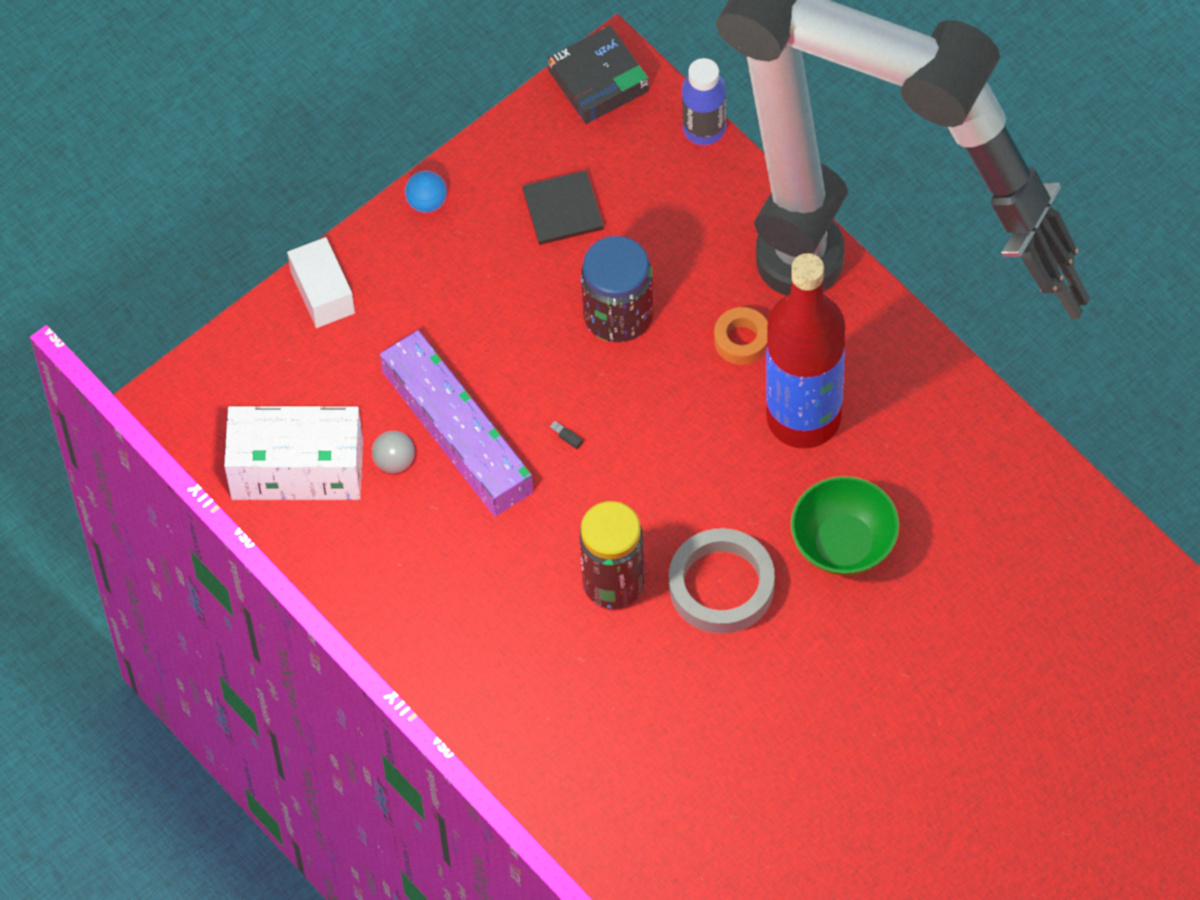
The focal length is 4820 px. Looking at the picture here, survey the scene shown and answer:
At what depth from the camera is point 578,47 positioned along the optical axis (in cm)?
502.4

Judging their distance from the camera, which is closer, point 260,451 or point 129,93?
point 260,451

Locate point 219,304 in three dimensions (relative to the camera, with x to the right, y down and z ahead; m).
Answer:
(-0.443, -0.170, 5.623)

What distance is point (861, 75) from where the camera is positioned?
5.744 meters

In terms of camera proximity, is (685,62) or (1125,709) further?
(685,62)

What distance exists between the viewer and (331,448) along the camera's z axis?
4.762 metres

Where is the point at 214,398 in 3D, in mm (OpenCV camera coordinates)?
(-390, -52, 4875)

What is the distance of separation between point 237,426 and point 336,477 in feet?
0.362

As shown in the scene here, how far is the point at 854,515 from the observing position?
4791 millimetres

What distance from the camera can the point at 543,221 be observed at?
16.243 ft

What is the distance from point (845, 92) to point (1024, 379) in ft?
1.433

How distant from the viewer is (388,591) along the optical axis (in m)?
4.771

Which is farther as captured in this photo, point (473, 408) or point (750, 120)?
point (750, 120)

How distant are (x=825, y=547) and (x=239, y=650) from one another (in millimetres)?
597

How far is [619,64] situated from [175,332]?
2.719ft

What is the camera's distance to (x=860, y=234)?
5.644m

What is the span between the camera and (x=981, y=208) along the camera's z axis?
5.656 metres
